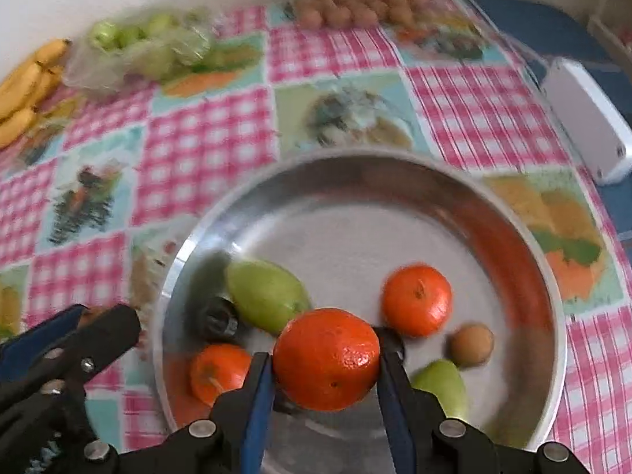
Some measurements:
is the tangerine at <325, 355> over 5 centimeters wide no
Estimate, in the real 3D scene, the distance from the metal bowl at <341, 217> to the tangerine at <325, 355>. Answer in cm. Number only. 13.6
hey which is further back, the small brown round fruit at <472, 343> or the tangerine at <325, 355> small brown round fruit
